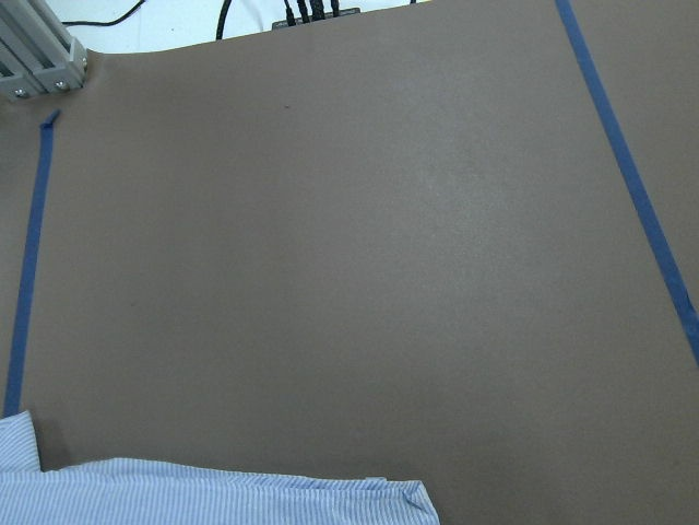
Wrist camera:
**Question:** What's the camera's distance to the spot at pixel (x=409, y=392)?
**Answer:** 28.3 cm

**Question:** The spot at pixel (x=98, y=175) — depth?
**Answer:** 36.6 cm

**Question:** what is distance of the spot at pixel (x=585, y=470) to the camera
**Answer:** 25.9 cm

